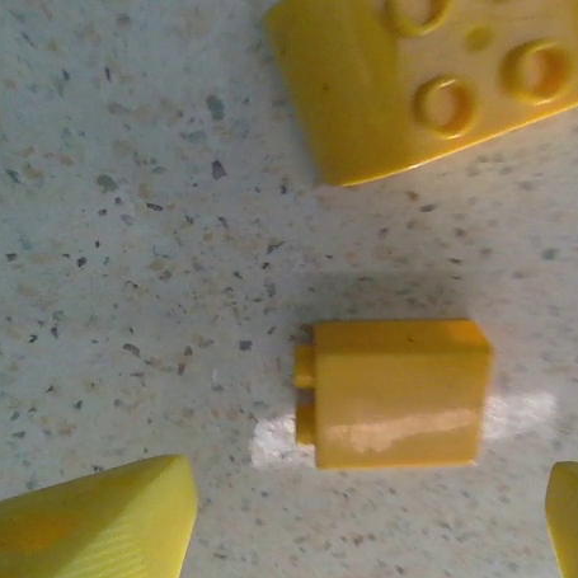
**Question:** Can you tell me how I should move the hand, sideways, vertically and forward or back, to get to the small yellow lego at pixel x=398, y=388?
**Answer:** Right: 0.6 cm / up: 0.9 cm / forward: 1.9 cm.

